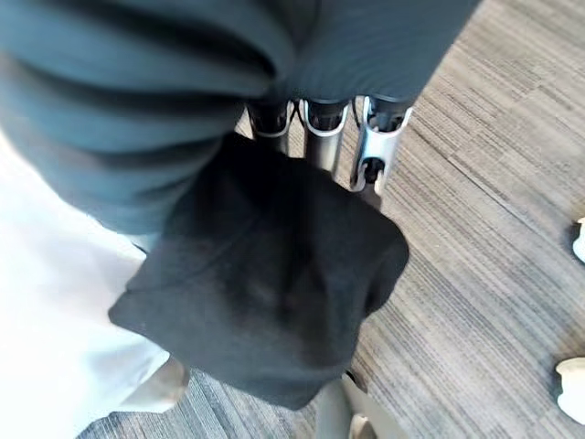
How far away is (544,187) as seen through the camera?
605mm

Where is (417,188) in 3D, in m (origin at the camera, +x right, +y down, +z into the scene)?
(0.307, -0.101, 0.639)

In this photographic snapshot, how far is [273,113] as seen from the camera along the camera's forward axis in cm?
12.3

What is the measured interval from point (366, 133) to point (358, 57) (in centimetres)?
5.0

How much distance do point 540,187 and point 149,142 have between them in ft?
2.615

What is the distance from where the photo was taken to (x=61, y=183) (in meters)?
0.072

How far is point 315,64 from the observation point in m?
0.074

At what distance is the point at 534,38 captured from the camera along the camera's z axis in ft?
2.389

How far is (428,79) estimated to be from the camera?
8.3 centimetres

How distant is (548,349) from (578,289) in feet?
0.433

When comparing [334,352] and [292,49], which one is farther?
[334,352]

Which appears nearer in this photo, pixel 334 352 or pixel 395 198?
pixel 334 352

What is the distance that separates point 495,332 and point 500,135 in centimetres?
43.6

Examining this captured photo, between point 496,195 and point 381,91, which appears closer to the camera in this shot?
point 381,91

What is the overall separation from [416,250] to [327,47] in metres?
0.597

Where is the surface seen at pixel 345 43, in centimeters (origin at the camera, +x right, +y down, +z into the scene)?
(1.6, -4.5, 6.8)

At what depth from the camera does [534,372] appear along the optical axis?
49.9cm

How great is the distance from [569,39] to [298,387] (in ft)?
3.648

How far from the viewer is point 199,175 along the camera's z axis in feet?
0.295

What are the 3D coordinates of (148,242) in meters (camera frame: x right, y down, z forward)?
(-0.040, 0.003, 0.090)

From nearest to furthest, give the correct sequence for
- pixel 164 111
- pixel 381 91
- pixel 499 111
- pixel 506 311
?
pixel 164 111
pixel 381 91
pixel 506 311
pixel 499 111

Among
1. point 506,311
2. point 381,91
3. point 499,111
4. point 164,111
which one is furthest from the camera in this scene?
point 499,111

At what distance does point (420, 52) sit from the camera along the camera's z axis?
73mm
